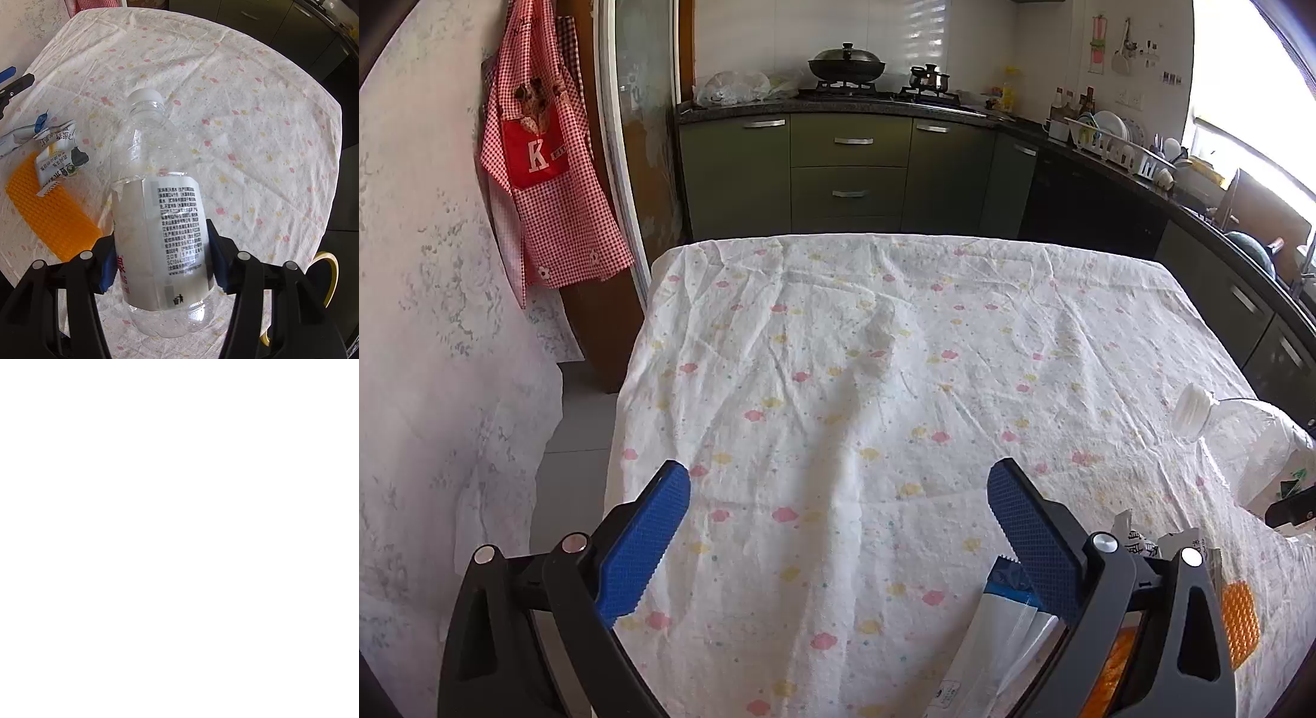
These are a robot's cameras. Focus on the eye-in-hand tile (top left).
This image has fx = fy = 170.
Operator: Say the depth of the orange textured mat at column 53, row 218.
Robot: 5.1 in
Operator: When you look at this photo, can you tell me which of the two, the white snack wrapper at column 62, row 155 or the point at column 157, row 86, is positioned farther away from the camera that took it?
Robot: the point at column 157, row 86
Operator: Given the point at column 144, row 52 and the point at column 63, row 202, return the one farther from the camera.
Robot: the point at column 144, row 52
